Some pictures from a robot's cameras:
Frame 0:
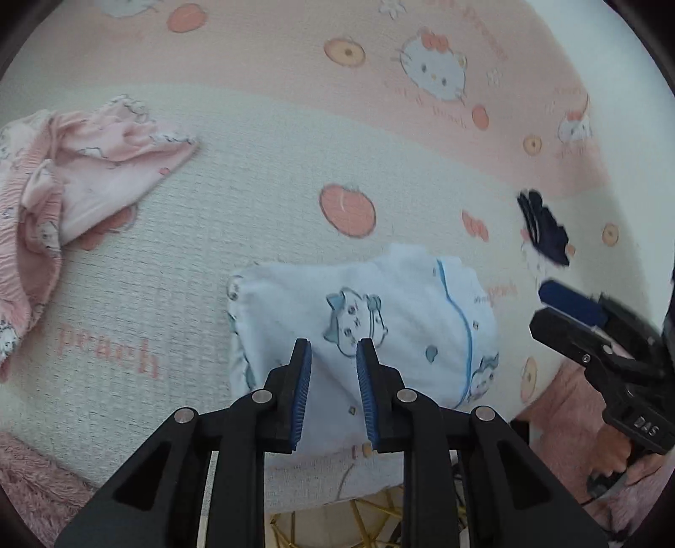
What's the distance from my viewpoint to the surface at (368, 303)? Its depth is about 0.184 m.
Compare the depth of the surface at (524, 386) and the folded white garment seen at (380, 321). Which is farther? The surface at (524, 386) is more distant.
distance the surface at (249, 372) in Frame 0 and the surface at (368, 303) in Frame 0 Straight line: 0.095 m.
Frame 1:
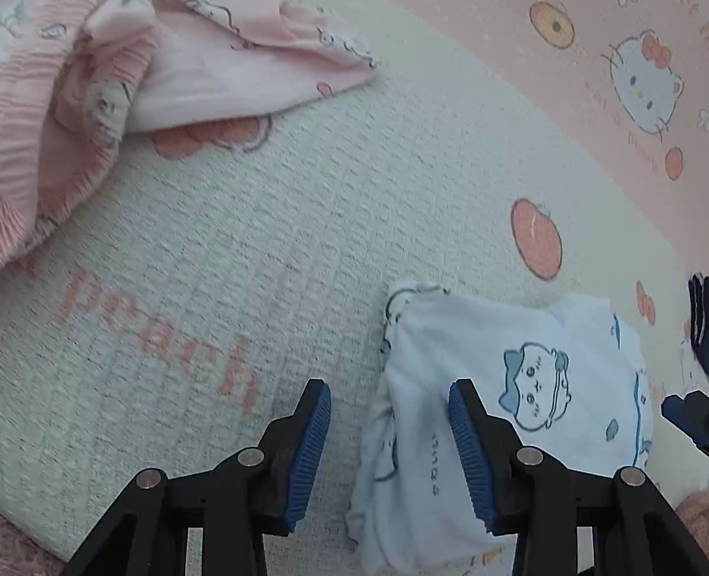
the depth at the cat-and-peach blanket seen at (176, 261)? Maybe 0.118 m.
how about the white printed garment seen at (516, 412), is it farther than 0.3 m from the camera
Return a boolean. false
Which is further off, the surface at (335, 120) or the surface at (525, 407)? The surface at (335, 120) is more distant.
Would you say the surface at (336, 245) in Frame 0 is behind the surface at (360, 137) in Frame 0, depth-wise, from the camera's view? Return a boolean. false
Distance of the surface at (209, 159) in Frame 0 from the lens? Somewhere near 0.201 m.
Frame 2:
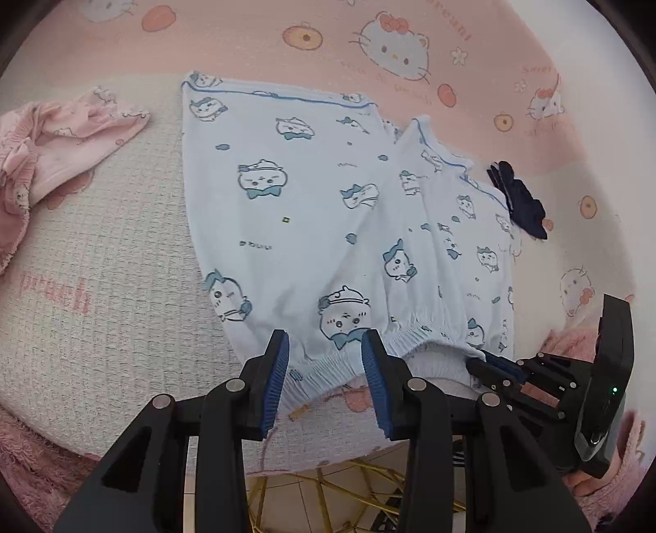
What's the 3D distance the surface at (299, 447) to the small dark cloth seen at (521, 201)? Straight line: 0.563 m.
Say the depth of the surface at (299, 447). 0.128 m from the camera.
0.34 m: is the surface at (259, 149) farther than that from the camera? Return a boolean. false
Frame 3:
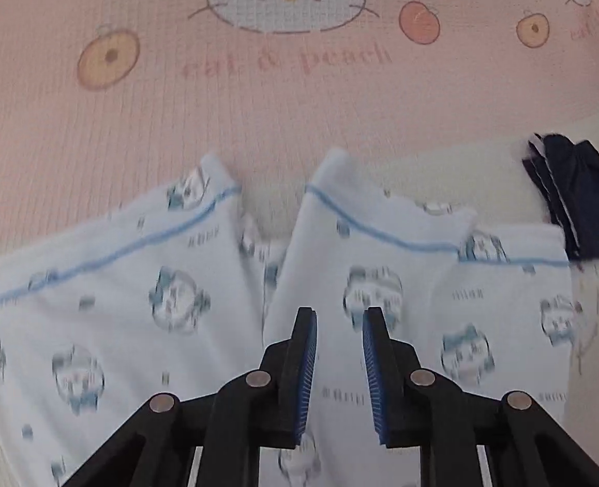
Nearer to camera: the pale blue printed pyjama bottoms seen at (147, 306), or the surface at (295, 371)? I'd say the surface at (295, 371).
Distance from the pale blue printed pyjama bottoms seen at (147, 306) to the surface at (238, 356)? The distance is about 0.064 m.
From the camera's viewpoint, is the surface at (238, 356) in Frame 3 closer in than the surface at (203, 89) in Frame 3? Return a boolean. true
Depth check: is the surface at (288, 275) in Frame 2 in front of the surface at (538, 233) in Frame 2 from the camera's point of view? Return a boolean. true
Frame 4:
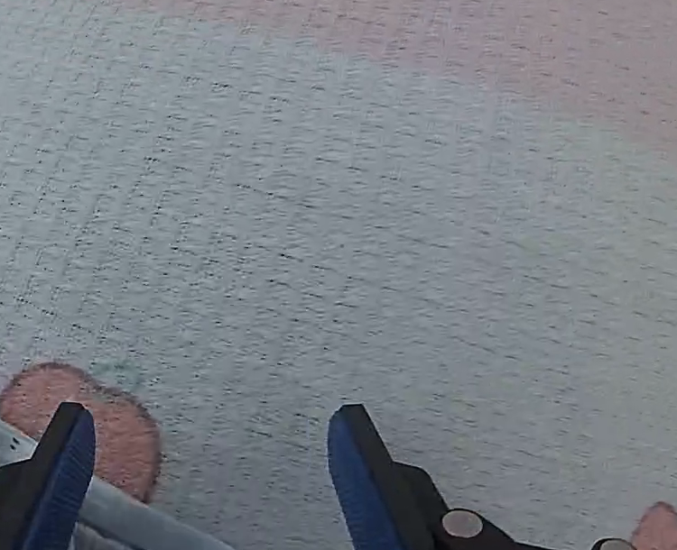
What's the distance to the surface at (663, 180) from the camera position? It's 0.164 m away.
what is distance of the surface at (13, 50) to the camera Its depth is about 0.171 m.
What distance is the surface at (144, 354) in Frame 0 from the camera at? Depth: 0.135 m.
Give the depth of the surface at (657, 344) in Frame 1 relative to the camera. It's roughly 0.268 m from the lens.
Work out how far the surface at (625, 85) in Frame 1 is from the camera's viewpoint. Estimated at 0.327 m.
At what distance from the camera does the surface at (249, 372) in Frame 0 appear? Around 0.156 m.
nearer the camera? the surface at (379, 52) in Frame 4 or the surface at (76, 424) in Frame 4 It's the surface at (76, 424) in Frame 4.
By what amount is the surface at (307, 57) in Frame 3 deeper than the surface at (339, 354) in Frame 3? Roughly 0.101 m farther from the camera.
